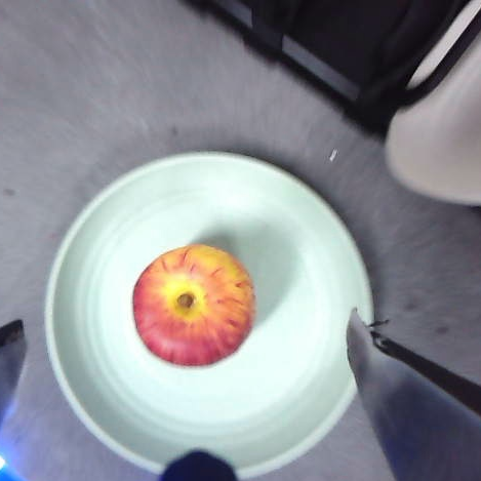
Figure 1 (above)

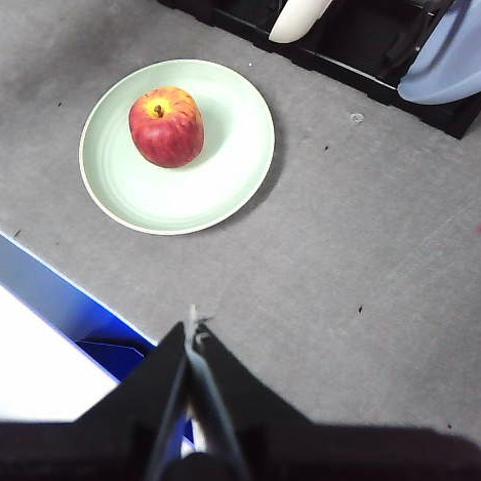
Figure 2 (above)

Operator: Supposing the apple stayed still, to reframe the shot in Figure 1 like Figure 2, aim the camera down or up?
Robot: down
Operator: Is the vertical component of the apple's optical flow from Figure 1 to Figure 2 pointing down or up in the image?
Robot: up
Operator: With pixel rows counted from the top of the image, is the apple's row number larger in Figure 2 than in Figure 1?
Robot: no
